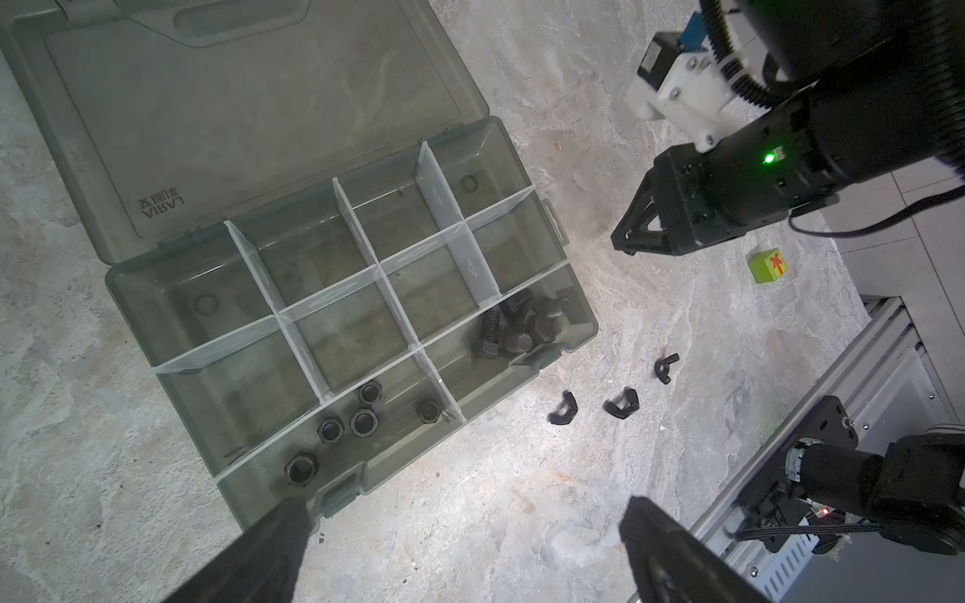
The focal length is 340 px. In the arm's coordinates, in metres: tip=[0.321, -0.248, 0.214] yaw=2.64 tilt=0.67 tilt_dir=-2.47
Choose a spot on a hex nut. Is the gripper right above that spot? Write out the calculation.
Hex nut: at (299, 470)
Going straight down, the gripper lands at: (399, 413)
Gap right in the picture ≈ -0.074 m
Gap up in the picture ≈ -0.036 m
Picture right, in the arm's axes = (cos(yaw), sin(yaw)) = (cos(2.64), sin(2.64)) = (-0.877, 0.481)
Picture up, in the arm's axes = (-sin(yaw), cos(yaw)) = (-0.481, -0.877)
Move = gap right × picture right + gap up × picture up = -0.074 × (-0.877, 0.481) + (-0.036) × (-0.481, -0.877) = (0.082, -0.004) m
New position = tip + move = (0.321, -0.248) + (0.082, -0.004) = (0.403, -0.252) m
Length of the move = √(0.082² + (-0.004)²) = 0.082 m
Lined up (within 0.02 m)? 0.082 ≥ 0.02, so no
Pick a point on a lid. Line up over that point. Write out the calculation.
Lid: at (202, 105)
Going straight down, the gripper lands at: (399, 413)
Gap right in the picture ≈ -0.159 m
Gap up in the picture ≈ 0.228 m
Picture right, in the arm's axes = (cos(yaw), sin(yaw)) = (cos(2.64), sin(2.64)) = (-0.877, 0.481)
Picture up, in the arm's axes = (-sin(yaw), cos(yaw)) = (-0.481, -0.877)
Move = gap right × picture right + gap up × picture up = -0.159 × (-0.877, 0.481) + 0.228 × (-0.481, -0.877) = (0.030, -0.276) m
New position = tip + move = (0.321, -0.248) + (0.030, -0.276) = (0.351, -0.524) m
Length of the move = √(0.030² + (-0.276)²) = 0.278 m
Lined up before moving (within 0.02 m)? 0.278 ≥ 0.02, so no
